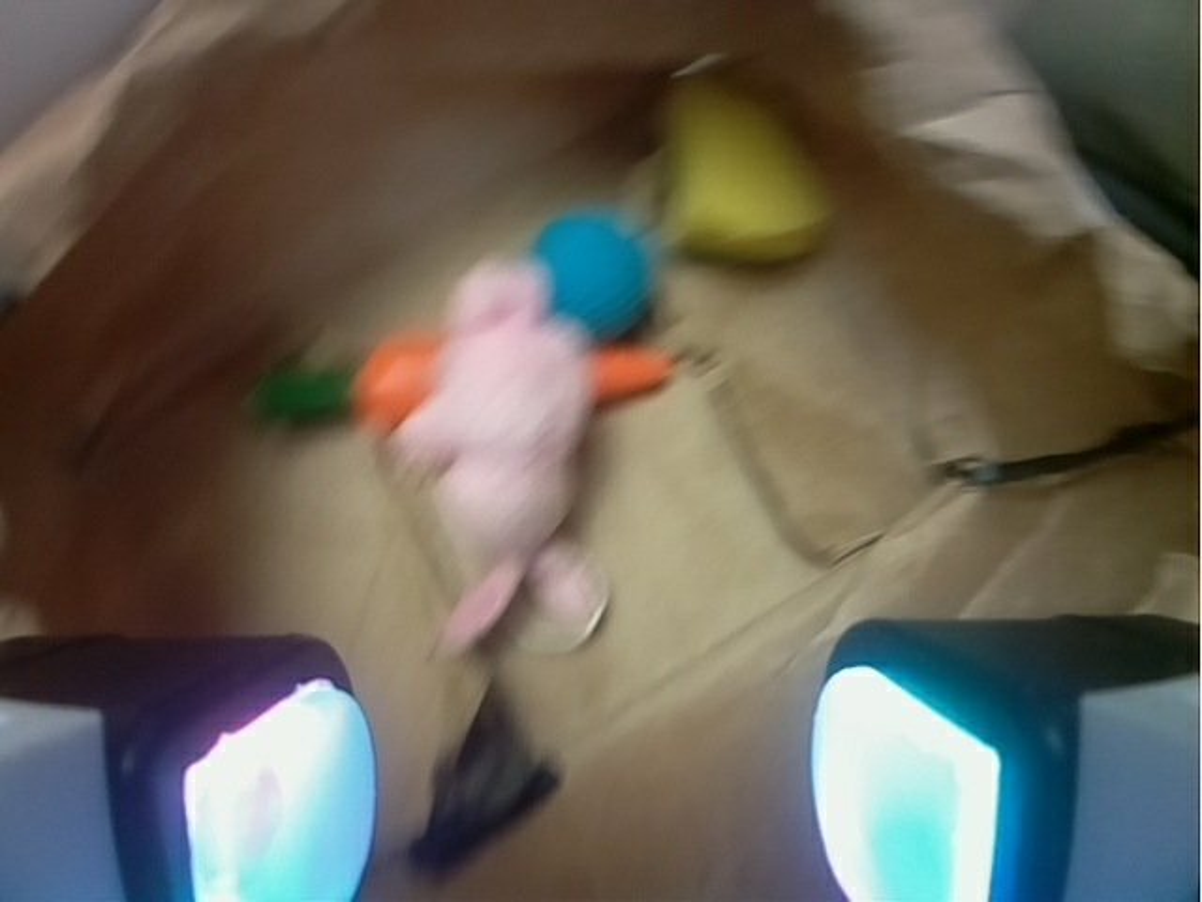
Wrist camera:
Question: Along the camera's left-right direction, which way would the orange carrot have to move to get farther from the blue ball: right or left?
Answer: Left

Question: Which of the blue ball or the pink plush toy survives longer if the picture is cropped upward from its bottom?
Answer: The blue ball

Question: Going sideways from the left border of the picture to the pink plush toy, would the path cross the yellow wedge's horizontal position?
Answer: No

Question: For the yellow wedge to have a larger x coordinate than the orange carrot, which way must the x-axis increase across the image: left or right?
Answer: Right

Question: If this photo were flipped upside down, would the pink plush toy appear below the yellow wedge?
Answer: No

